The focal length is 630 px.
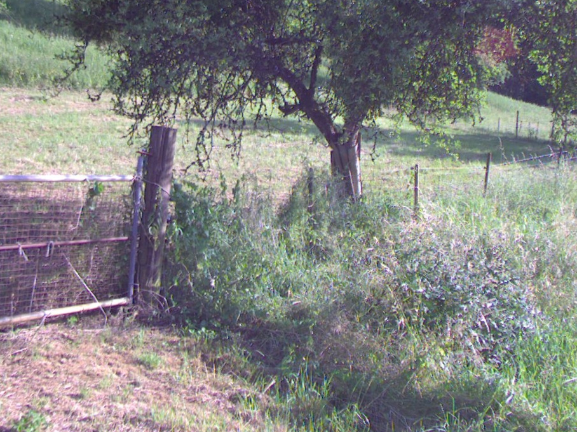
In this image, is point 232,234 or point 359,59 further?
point 359,59

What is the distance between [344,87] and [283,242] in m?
1.80

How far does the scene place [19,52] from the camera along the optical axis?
26142 mm

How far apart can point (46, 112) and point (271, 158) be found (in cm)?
795

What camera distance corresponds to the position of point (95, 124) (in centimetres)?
1907

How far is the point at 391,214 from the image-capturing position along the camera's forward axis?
8946 millimetres

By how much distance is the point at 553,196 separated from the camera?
43.1 ft

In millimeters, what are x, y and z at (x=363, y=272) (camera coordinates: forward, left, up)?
(6959, -777, -572)

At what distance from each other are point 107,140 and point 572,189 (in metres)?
11.1

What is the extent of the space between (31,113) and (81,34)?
9703 millimetres

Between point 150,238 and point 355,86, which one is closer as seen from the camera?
point 150,238

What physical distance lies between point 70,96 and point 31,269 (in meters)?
18.7

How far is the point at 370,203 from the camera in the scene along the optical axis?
933cm

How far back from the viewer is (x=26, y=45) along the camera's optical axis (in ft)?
90.2

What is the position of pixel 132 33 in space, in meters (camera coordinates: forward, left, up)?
(8.73, 2.23, 2.52)

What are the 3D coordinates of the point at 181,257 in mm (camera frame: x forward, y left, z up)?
(6082, 1044, -390)

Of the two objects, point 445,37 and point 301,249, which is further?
point 445,37

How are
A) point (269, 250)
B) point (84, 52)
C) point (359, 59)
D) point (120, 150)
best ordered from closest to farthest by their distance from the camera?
point (269, 250) → point (359, 59) → point (84, 52) → point (120, 150)

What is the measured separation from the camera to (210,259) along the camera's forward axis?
5.91 meters

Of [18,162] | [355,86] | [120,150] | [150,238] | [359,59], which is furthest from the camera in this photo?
[120,150]

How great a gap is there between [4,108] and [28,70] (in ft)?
20.1

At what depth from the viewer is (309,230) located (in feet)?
24.9

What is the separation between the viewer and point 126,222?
5.64 metres
